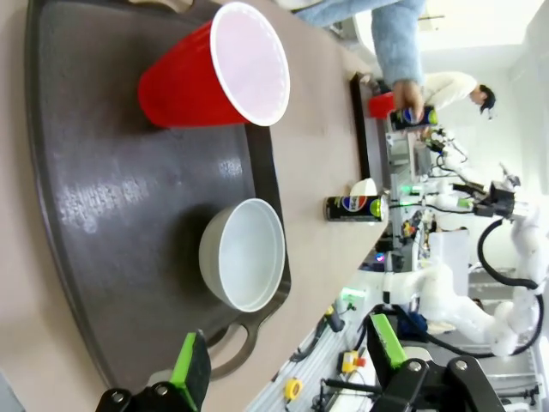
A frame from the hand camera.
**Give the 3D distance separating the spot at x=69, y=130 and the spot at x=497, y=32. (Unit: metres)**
4.059 m

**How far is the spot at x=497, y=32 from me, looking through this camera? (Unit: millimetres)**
2467 mm

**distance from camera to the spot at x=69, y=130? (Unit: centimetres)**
19.0 cm

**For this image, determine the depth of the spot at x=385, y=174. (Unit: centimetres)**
106.2 cm

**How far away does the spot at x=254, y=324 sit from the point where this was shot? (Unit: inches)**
14.3 in

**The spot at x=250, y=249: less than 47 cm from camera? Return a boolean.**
True

